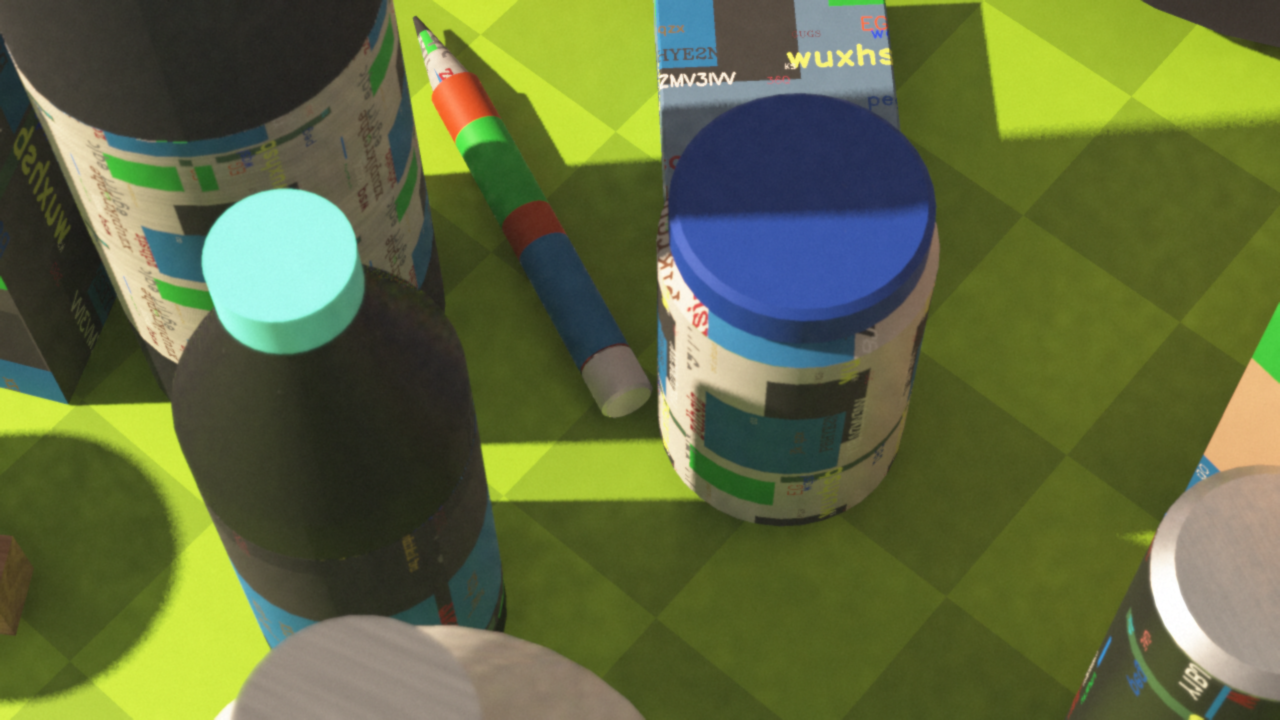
Kindly provide the distance between the marker located at column 534, row 232 and the bottle located at column 334, row 430. Report lengths in mm. roughly 191 mm
Is the bottle located at column 334, row 430 out past 1000 mm from the camera? True or false? false
If I'm looking through this camera, how far away is the marker located at column 534, row 232, in mm? roughly 636 mm
Which one is deeper in the image, the jar located at column 792, row 305 or the point at column 919, row 665? the point at column 919, row 665
Does the camera see the point at column 653, row 144 at a greater distance than the point at column 351, row 407? True or false? true
I'd like the distance from the camera to the point at column 1053, row 569. Report lengths in mm. roughly 603 mm
